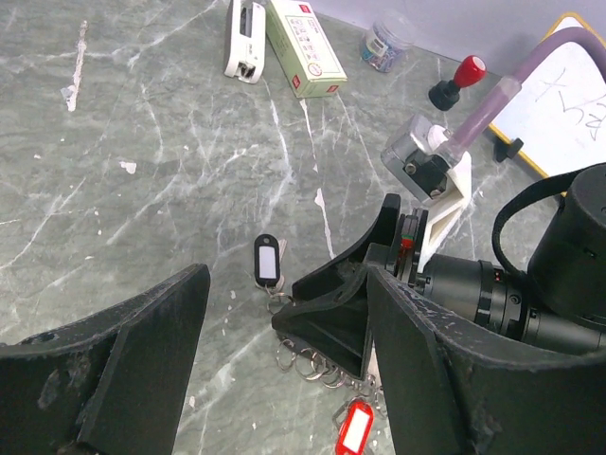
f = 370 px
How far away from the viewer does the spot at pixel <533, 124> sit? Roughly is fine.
The camera depth at the spot at pixel <533, 124> is 55 cm.

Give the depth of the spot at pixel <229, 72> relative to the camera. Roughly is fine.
The distance from the camera to the spot at pixel <229, 72> is 38 cm.

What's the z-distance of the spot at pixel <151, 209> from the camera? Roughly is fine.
The image puts the spot at pixel <151, 209> at a depth of 30 cm.

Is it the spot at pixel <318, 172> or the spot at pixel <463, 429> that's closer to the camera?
Comparing the spot at pixel <318, 172> with the spot at pixel <463, 429>, the nearer to the camera is the spot at pixel <463, 429>.

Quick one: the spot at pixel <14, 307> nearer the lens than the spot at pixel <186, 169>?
Yes

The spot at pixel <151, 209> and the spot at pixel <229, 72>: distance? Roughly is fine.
The estimated distance from the spot at pixel <229, 72> to the spot at pixel <151, 209> is 17 cm.

